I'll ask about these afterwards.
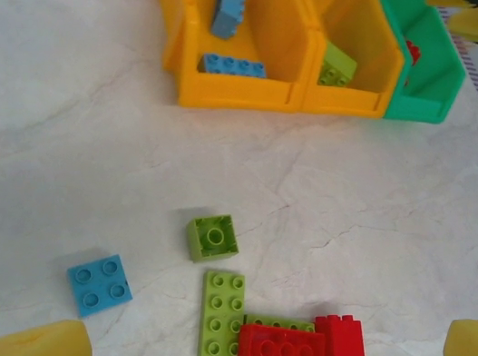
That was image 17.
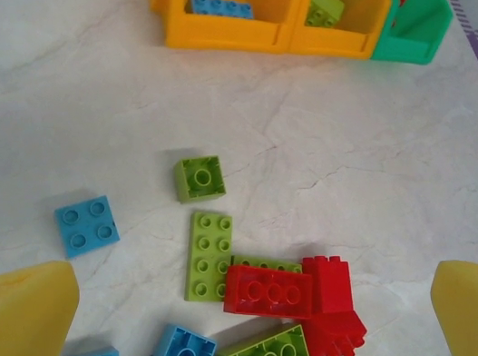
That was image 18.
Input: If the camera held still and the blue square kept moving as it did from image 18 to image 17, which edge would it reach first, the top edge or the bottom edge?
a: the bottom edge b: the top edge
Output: a
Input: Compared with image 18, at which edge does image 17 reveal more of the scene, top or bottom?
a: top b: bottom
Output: a
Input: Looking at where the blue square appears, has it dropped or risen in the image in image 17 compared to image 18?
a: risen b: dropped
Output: b
